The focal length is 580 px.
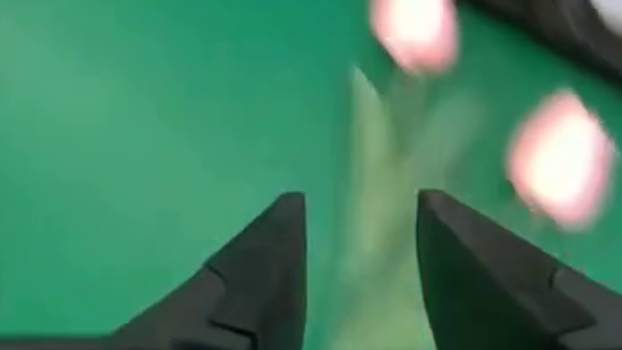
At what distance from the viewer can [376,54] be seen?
0.948 ft

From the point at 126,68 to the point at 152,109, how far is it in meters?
0.027

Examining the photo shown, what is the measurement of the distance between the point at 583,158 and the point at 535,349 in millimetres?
225

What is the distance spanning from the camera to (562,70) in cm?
28.8

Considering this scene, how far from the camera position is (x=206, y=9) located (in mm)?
296

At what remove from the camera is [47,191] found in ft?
0.899

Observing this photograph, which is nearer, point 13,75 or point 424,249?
point 424,249

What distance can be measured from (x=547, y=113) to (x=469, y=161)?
0.046m

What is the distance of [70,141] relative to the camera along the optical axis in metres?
0.280

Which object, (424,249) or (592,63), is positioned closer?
(424,249)

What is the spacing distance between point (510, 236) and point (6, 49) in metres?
0.288

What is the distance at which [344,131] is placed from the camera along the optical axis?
279 millimetres

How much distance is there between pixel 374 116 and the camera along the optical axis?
0.280 metres

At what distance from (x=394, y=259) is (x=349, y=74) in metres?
0.092

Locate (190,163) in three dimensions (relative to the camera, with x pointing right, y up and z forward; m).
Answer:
(-0.058, 0.006, 0.277)

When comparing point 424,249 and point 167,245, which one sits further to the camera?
point 167,245

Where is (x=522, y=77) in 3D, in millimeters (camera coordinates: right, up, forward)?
(106, 49, 287)

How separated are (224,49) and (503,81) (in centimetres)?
14.1

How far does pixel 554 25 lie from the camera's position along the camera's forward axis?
11.35 inches

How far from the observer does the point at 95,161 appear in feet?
0.910

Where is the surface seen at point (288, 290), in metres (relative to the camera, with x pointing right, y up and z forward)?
(-0.003, -0.015, 0.079)
